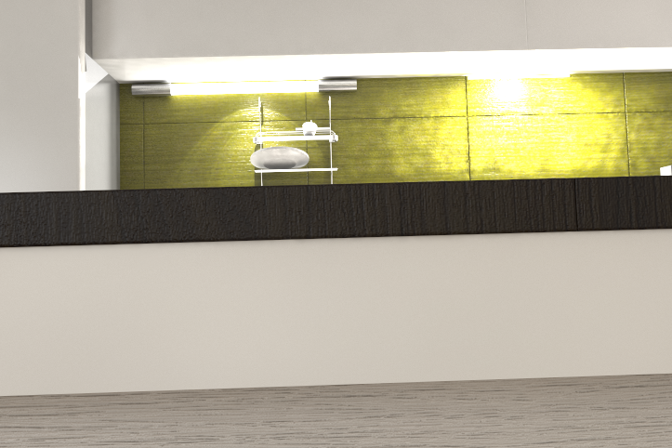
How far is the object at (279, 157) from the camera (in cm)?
255.3
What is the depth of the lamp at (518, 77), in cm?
268.9
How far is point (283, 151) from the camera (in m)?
2.53
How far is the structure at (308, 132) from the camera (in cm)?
259.2
